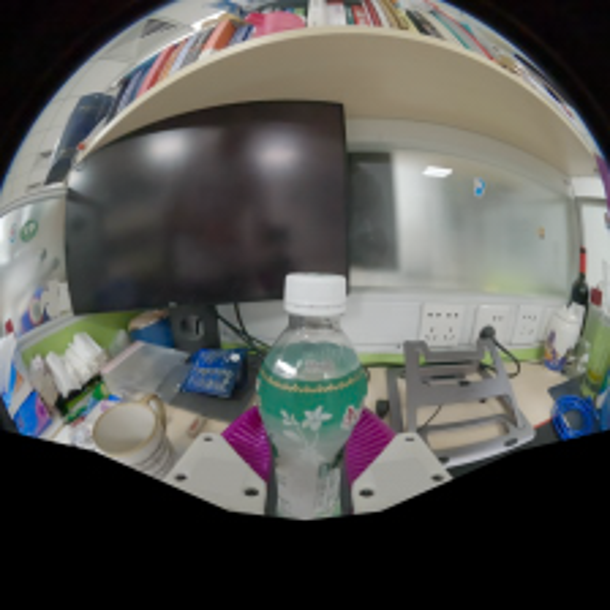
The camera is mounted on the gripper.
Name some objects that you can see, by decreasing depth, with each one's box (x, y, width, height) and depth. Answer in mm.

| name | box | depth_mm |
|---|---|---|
| blue snack packet | [180, 349, 68, 49] | 351 |
| grey laptop stand | [387, 338, 147, 130] | 316 |
| black monitor | [65, 101, 284, 212] | 306 |
| white ceramic mug | [93, 395, 81, 84] | 190 |

